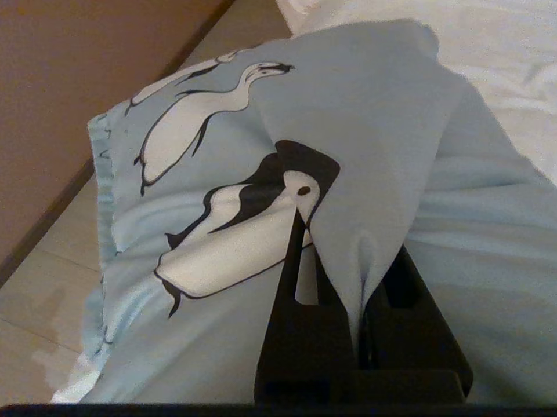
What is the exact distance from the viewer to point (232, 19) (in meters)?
1.695

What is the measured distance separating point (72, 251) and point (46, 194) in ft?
0.594

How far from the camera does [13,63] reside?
3.147 ft

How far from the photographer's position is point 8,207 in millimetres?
1051

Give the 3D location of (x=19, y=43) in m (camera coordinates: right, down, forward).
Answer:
(-0.617, -0.396, 0.956)

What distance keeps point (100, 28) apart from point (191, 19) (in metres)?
0.416

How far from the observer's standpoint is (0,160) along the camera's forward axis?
99.9 centimetres

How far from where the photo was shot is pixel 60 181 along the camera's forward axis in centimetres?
116.7

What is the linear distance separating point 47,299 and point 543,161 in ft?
4.034

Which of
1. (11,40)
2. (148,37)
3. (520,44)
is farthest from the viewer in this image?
(148,37)

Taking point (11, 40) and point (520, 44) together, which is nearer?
point (520, 44)

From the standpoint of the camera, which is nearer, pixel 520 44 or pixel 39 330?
pixel 520 44

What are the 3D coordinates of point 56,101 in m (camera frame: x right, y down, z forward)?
(-0.601, -0.293, 1.078)

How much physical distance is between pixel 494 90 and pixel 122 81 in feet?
3.687

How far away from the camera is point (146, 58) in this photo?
1311 millimetres

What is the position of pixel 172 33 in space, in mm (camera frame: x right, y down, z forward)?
(-376, -625, 1378)

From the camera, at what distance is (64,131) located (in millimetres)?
1126

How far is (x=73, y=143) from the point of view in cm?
116.9

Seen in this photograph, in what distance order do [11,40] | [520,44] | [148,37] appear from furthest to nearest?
[148,37], [11,40], [520,44]

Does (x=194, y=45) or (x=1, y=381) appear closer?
(x=1, y=381)

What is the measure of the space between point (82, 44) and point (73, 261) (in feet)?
2.043

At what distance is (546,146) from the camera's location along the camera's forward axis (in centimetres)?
44.5

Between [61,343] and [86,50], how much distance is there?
809 mm
